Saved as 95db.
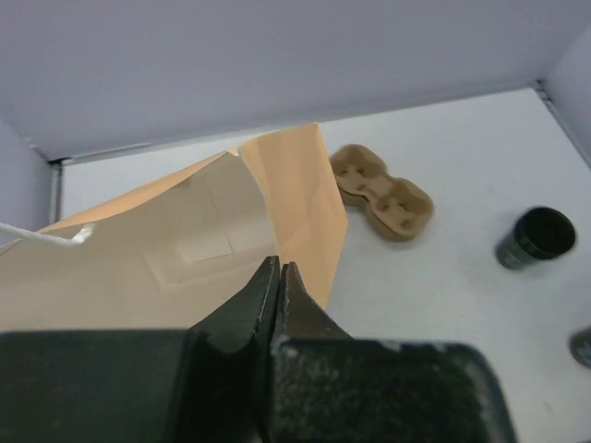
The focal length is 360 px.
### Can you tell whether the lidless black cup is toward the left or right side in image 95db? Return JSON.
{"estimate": "right"}

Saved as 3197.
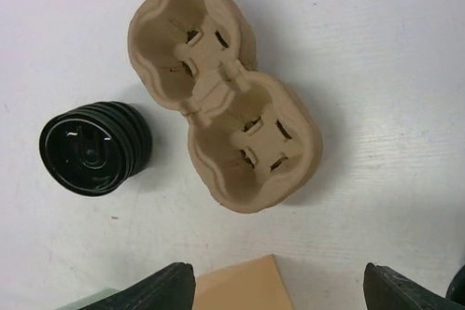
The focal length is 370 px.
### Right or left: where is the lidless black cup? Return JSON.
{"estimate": "left"}

